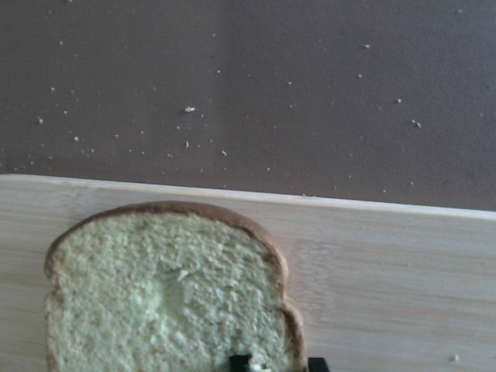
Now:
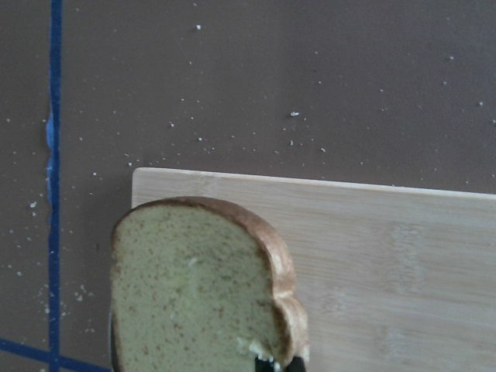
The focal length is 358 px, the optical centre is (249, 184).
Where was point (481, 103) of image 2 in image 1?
[400, 100]
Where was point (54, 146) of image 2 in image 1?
out of view
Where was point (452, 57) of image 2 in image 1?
[367, 45]
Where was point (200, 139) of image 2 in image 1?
[76, 138]
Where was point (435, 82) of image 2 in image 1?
[349, 75]
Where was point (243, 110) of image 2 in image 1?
[128, 103]
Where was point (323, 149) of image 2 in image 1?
[224, 153]
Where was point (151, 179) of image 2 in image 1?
[10, 189]
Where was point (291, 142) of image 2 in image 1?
[187, 144]
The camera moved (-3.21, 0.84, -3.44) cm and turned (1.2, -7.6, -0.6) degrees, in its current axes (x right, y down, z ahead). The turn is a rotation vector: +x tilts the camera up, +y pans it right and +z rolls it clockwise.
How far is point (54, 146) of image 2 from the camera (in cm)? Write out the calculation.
Match in image 1: out of view, so can't triangulate
Depth by eye ~ 26.1 cm
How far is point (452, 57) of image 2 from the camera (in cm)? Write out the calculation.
Match in image 1: (367, 45)
Lens distortion: small
With the camera's turn undone = (367, 45) rotated by (-1.2, 7.6, 0.6) degrees = (423, 48)
Parallax in x = 423 - 452 = -29 px
Pixels from centre = 423 - 249 = 174 px
Depth = (focal length * move right - pixels from centre * move ahead) / parallax = (358 * (-3.21) - 174 * (-3.44)) / (-29) = (-1149.18 - (-598.56)) / (-29) = -550.62 / (-29) = 19.0 cm
